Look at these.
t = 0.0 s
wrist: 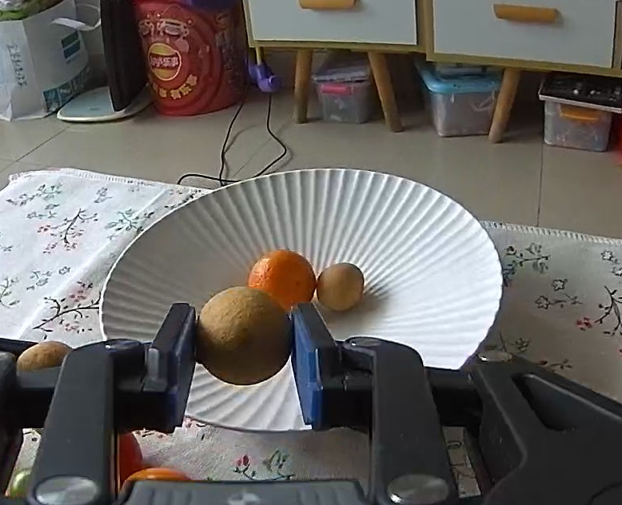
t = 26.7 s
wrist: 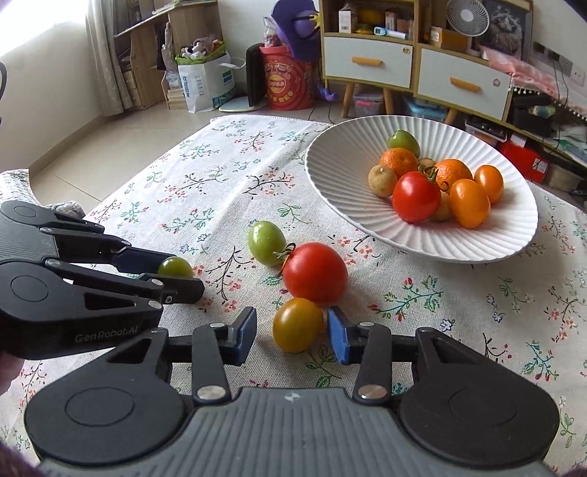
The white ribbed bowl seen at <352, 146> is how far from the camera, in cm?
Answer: It's 24.1 cm away.
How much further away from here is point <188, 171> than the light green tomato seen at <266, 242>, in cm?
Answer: Close to 11.3 cm.
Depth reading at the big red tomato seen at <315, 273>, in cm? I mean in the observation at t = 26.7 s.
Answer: The camera is 15.2 cm from the big red tomato seen at <315, 273>.
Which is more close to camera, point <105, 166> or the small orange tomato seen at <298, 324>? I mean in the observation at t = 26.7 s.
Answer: Pretty sure it's the small orange tomato seen at <298, 324>.
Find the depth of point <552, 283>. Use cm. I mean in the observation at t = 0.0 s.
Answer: 33.3 cm.
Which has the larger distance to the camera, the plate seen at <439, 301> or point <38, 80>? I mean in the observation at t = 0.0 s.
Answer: Probably point <38, 80>.
